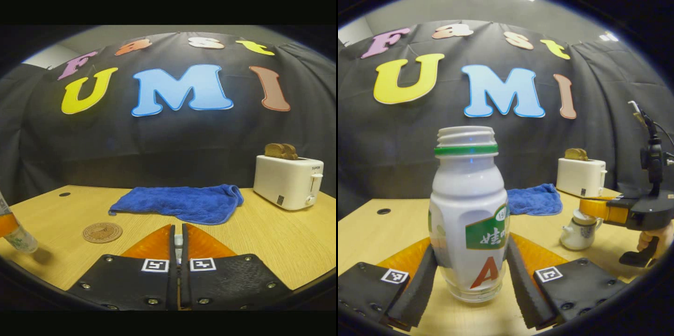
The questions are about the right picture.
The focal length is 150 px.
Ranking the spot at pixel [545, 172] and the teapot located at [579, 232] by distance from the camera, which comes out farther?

spot at pixel [545, 172]

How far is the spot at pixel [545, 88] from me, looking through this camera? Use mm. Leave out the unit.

689

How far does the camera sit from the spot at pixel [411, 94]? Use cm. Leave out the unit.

47.7

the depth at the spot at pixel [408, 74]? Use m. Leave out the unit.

0.455

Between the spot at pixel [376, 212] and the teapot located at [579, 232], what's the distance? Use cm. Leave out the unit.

67.0

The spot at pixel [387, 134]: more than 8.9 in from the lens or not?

Yes.

